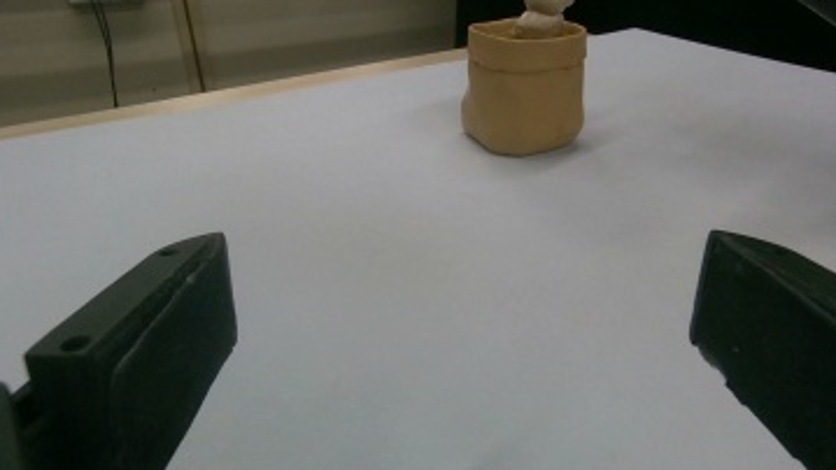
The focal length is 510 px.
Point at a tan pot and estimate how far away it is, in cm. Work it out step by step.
Location: (520, 103)
Endpoints: (521, 155), (525, 41)
Span in the image = sqrt((525 - 521)**2 + (155 - 41)**2) = 114 px
Real span ~ 7.3 cm
Depth = focal length * real span / span in the image = 510 * 7.3 / 114 = 32.7 cm
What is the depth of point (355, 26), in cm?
163.3
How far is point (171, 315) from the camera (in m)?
0.073
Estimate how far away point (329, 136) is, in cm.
36.8
